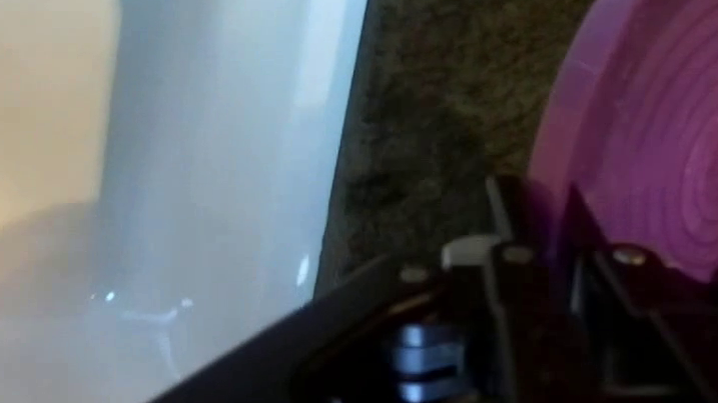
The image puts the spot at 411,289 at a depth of 117 mm.
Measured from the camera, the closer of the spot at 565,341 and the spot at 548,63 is the spot at 565,341.
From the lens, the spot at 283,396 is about 94 mm away.
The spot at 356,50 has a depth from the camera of 326 mm.
